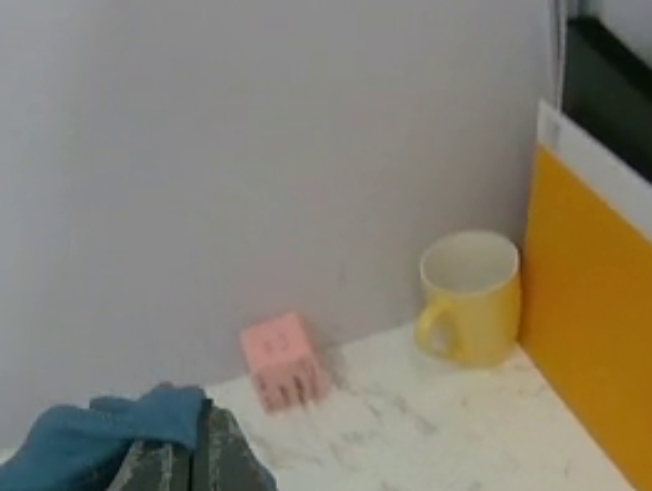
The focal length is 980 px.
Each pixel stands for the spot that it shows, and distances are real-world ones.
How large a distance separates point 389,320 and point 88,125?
13.91 inches

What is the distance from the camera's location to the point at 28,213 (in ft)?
2.523

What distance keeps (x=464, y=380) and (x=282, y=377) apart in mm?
160

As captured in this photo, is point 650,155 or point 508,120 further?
point 508,120

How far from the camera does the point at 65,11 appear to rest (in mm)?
681

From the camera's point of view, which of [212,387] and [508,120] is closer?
[508,120]

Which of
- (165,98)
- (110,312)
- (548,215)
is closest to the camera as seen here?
(165,98)

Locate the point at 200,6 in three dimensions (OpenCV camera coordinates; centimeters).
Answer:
(-9.1, -17.2, 70.4)

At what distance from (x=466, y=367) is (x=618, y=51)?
0.321m

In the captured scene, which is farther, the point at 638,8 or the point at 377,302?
the point at 377,302

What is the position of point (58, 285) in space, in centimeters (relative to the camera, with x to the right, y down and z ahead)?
(-23.1, 3.4, 81.8)

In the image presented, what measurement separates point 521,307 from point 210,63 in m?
0.339

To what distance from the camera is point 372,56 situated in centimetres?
76.3

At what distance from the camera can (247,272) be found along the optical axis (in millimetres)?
859

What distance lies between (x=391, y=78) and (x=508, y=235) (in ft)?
0.680

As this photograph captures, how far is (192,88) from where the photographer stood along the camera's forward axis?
74.2 centimetres

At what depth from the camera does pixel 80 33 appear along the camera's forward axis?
2.270ft

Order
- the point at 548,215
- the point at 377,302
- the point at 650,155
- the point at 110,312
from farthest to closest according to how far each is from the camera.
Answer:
the point at 377,302 > the point at 110,312 > the point at 548,215 > the point at 650,155

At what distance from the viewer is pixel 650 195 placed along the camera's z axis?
0.664 m

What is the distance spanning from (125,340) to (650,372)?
43.9 centimetres

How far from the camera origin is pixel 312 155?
0.804 meters

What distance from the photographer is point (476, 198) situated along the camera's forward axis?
2.858 ft

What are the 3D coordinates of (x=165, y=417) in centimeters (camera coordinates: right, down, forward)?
(-2.3, 2.4, 13.6)
